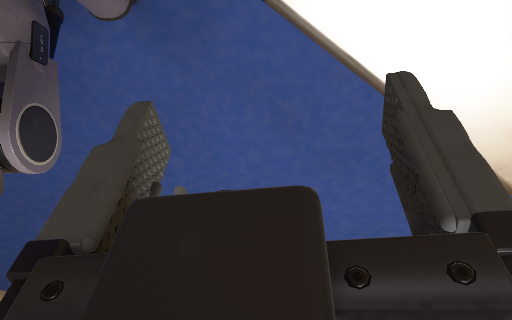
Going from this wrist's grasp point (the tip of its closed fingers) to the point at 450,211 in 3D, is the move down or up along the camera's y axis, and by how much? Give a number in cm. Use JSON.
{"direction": "down", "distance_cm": 3.1}

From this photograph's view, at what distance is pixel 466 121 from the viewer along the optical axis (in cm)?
37.1

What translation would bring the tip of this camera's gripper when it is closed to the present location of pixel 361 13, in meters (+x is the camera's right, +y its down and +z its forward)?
(0.083, -0.104, 0.150)

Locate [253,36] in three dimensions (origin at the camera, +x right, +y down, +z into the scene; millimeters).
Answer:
(-8, -384, 1139)

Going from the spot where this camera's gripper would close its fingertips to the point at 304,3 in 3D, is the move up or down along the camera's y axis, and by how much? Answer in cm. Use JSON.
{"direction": "up", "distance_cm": 11.1}

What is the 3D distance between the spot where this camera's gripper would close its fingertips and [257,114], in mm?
1175

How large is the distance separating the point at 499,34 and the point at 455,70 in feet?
0.139

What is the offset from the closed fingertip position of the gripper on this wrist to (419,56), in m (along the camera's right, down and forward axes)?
(0.142, -0.074, 0.172)

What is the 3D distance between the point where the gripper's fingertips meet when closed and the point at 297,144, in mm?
1256

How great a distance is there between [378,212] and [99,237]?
1.648 metres

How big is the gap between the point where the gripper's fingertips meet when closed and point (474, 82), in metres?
0.278

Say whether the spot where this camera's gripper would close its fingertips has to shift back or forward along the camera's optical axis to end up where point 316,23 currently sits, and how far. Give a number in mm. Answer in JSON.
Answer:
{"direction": "forward", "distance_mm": 157}

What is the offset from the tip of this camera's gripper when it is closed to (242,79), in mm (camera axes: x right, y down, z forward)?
(-51, -253, 1078)

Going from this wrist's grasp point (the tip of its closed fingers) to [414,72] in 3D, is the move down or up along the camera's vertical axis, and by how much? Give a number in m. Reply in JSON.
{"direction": "up", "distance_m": 0.062}

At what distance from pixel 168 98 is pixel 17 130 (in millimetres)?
779

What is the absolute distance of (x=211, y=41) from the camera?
115.5cm

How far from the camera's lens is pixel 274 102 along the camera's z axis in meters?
1.288

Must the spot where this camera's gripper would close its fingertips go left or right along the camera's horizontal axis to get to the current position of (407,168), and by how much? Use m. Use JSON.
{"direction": "right", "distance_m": 0.045}

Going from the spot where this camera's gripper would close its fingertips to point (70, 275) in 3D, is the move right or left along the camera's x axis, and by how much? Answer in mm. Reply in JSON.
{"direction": "left", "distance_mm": 44}

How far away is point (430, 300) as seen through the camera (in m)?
0.061
